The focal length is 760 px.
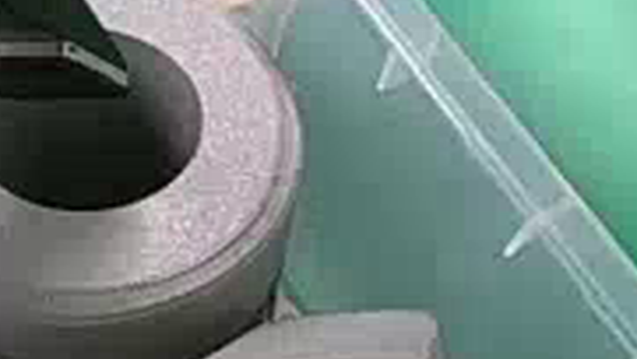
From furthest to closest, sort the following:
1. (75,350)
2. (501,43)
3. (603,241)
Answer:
(501,43) → (75,350) → (603,241)

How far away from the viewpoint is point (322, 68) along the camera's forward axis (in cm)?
19.8

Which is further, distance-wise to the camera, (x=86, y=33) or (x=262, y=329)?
(x=262, y=329)

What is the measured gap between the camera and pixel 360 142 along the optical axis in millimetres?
197

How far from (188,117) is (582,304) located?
0.11 meters

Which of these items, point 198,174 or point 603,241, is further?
point 198,174

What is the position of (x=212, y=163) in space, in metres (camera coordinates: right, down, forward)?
(-0.023, -0.003, 0.181)

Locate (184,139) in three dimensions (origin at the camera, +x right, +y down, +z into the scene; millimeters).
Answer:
(-33, -10, 205)

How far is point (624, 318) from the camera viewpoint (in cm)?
14.2

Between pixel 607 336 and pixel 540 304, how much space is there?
1.9cm

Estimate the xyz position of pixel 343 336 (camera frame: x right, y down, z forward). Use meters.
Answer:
(0.005, 0.034, 0.166)

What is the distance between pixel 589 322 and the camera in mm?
147

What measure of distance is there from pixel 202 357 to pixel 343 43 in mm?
87

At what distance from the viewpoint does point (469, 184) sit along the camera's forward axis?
0.538 feet

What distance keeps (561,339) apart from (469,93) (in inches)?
2.24

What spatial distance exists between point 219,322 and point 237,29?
0.238 ft

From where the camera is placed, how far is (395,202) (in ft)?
0.64

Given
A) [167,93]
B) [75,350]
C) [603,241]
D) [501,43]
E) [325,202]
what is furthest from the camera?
[501,43]

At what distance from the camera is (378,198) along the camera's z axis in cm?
20.0

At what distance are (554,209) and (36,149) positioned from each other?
13.3 centimetres

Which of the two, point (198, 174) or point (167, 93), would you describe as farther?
point (167, 93)

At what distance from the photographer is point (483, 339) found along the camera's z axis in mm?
184

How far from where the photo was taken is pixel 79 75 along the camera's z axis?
0.15 m
